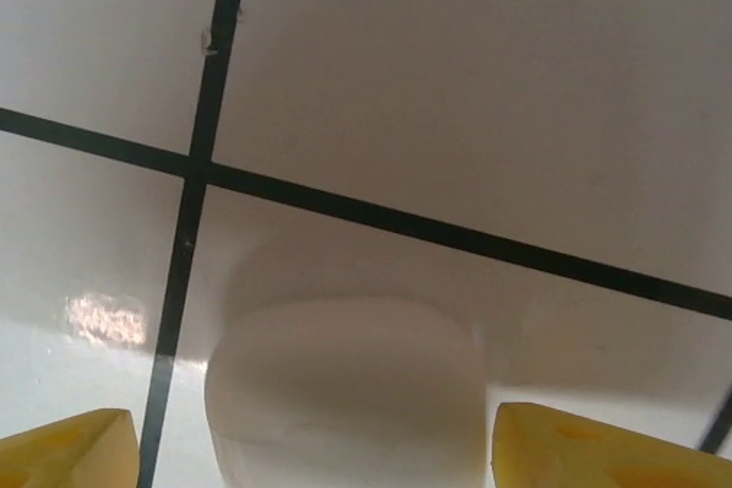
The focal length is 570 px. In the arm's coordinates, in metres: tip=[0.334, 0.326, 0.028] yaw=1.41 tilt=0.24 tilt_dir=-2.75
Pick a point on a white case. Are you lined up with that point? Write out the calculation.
White case: pixel (345, 427)
Spot straight below the gripper: (316, 420)
Error right in the picture ≈ 0.005 m
Error up in the picture ≈ -0.002 m
Picture right, in the arm's axes = (cos(yaw), sin(yaw)) = (cos(1.41), sin(1.41)) = (0.160, 0.987)
Picture up, in the arm's axes = (-sin(yaw), cos(yaw)) = (-0.987, 0.160)
Move = error right × picture right + error up × picture up = 0.005 × (0.160, 0.987) + (-0.002) × (-0.987, 0.160) = (0.003, 0.005) m
Target = tip + move = (0.334, 0.326) + (0.003, 0.005) = (0.337, 0.331) m
Distance to move = √(0.003² + 0.005²) = 0.006 m
Lined up (within 0.02 m)? 0.006 < 0.02, so yes
